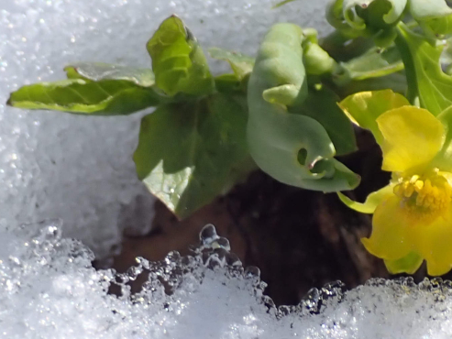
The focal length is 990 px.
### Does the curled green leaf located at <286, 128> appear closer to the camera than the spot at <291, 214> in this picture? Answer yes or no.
yes

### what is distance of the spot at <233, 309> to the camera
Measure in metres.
0.209 metres

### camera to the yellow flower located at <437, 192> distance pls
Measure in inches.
7.3 inches

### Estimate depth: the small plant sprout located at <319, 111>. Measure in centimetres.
20.2 centimetres

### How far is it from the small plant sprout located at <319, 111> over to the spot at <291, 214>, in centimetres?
3.5 centimetres

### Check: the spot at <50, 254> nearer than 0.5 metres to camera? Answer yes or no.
yes

